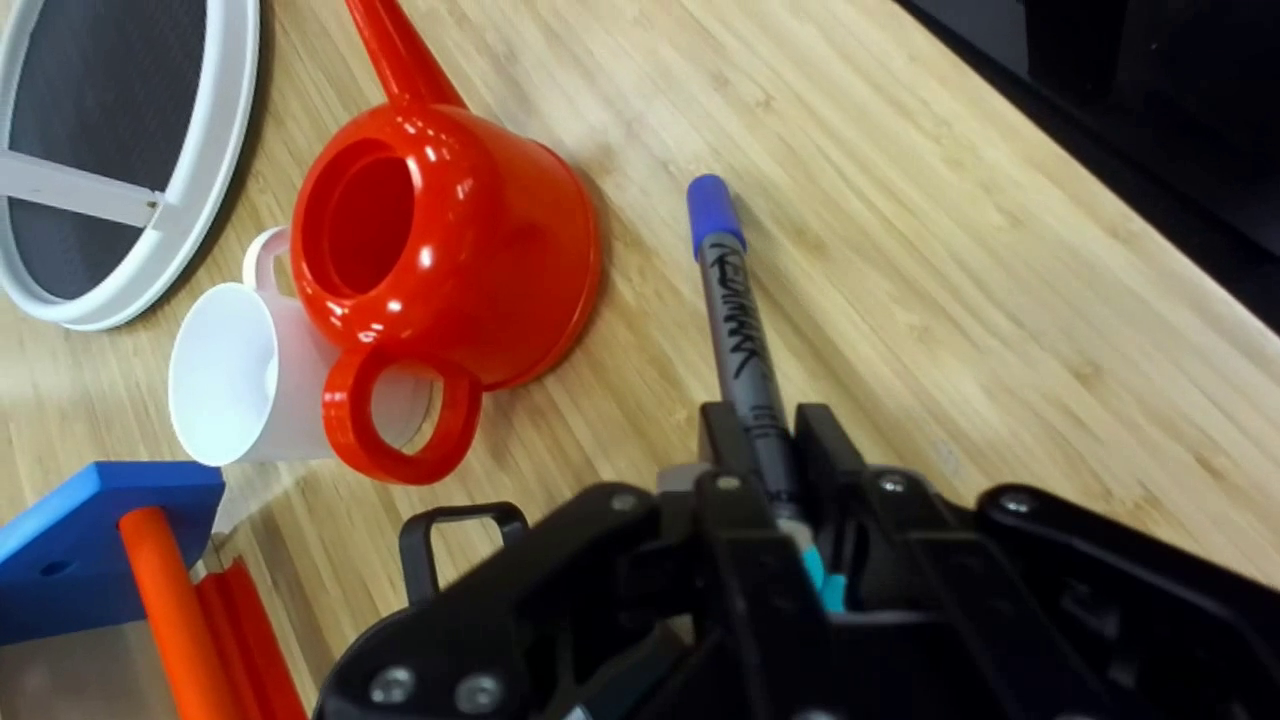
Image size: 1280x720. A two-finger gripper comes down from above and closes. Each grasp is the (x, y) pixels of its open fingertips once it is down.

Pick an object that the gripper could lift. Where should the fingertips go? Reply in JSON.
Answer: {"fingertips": [[442, 548], [514, 533]]}

